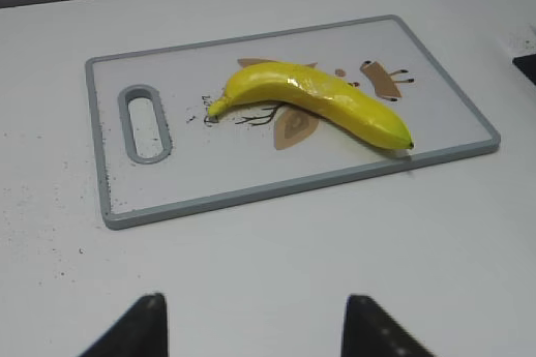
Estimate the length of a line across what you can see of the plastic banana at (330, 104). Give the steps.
Actual size: about 16.0 cm
Opposite edges: (226, 86), (398, 116)
Size in pixels = sqrt((398 - 226)^2 + (116 - 86)^2) = 175 px
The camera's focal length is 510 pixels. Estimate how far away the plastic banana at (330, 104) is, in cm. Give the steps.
Depth = focal length * actual size / size in pixels = 510 * 16.0 / 175 = 46.6 cm
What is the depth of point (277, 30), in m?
0.590
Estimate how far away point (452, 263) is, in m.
0.388
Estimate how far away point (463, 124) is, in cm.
47.9
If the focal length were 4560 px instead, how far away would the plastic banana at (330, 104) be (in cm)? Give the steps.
Depth = focal length * actual size / size in pixels = 4560 * 16.0 / 175 = 416.9 cm
